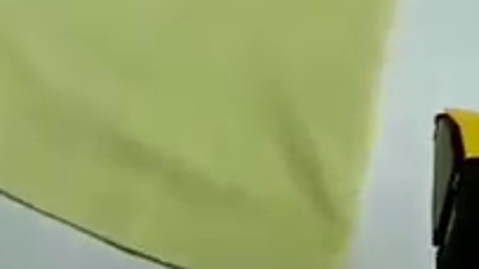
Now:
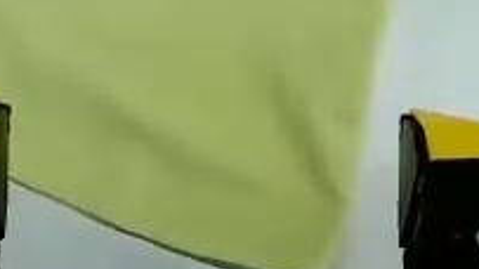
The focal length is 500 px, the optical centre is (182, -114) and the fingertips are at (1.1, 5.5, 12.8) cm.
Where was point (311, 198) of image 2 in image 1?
[315, 222]
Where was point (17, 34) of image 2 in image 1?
[26, 61]
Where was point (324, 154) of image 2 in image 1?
[327, 181]
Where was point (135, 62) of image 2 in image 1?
[144, 93]
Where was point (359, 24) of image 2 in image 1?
[360, 61]
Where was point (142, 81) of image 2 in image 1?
[151, 111]
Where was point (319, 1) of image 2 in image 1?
[322, 39]
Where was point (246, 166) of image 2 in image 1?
[252, 191]
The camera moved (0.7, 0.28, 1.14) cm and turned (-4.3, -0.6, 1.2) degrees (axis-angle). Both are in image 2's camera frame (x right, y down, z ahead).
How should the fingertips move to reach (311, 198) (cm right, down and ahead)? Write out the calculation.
Same point in image 1: (315, 222)
Lens distortion: too large to triangulate
Depth ≈ 12.7 cm
Right of the camera ≈ 3.9 cm
Down from the camera ≈ 9.5 cm
From the fingertips = (right, down, depth) − fingertips = (3.9, 9.5, 12.7) − (1.1, 5.5, 12.8) = (2.8, 4.0, -0.1) cm
Is that point where the fingertips would close? no
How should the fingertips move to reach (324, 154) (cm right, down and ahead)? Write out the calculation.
Same point in image 1: (327, 181)
Lens distortion: too large to triangulate
Depth ≈ 13.5 cm
Right of the camera ≈ 4.4 cm
Down from the camera ≈ 8.4 cm
From the fingertips = (right, down, depth) − fingertips = (4.4, 8.4, 13.5) − (1.1, 5.5, 12.8) = (3.3, 2.9, 0.7) cm
Is that point where the fingertips would close? no
